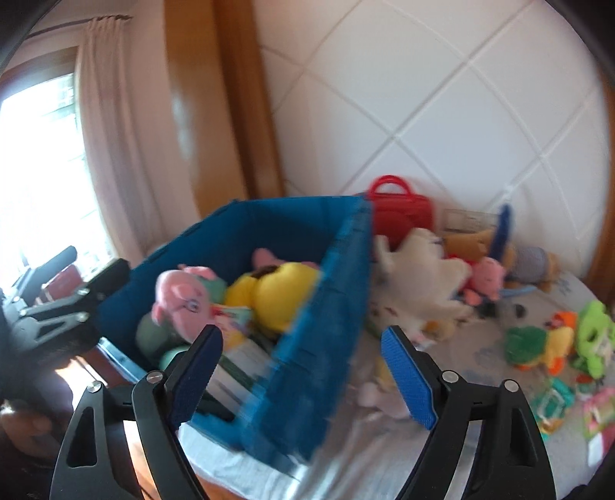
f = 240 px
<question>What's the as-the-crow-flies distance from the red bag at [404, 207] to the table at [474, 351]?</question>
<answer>470 millimeters.</answer>
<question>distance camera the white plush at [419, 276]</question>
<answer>447 millimeters.</answer>
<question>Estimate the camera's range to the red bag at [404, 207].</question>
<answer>677 millimeters.</answer>
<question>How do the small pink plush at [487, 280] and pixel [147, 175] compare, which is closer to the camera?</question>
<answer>The small pink plush at [487, 280].</answer>
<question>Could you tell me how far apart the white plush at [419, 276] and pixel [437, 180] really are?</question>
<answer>471 millimeters.</answer>
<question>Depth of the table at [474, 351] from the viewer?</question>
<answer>435 millimeters.</answer>
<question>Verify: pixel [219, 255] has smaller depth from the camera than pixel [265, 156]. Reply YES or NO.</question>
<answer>YES.</answer>
